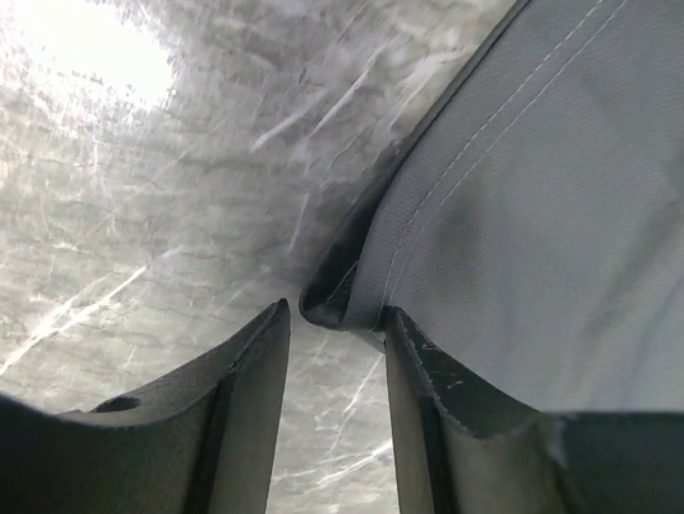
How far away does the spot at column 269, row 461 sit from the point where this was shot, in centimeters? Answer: Somewhere near 12.4 centimeters.
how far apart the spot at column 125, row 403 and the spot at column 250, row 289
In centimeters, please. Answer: That's roughly 7.9 centimeters.
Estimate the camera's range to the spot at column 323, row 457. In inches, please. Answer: Roughly 8.3 inches from the viewpoint.
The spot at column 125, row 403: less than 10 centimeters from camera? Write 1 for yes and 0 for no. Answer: 1
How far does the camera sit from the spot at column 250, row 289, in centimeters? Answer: Around 15.5 centimeters.
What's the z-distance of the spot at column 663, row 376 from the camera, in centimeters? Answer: Close to 21.2 centimeters.
